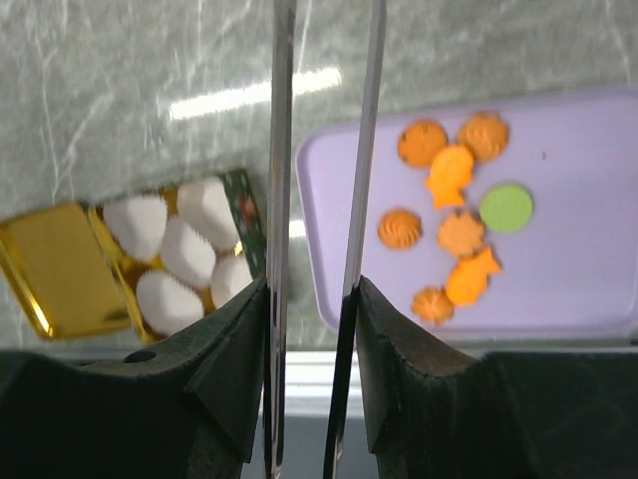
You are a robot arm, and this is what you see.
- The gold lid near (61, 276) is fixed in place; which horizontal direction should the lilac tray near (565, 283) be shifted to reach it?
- Left
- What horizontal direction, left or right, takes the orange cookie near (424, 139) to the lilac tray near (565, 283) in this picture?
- Right
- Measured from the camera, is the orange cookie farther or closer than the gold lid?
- Closer
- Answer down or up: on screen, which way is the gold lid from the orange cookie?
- Down
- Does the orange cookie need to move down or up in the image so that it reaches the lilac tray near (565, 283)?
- Down
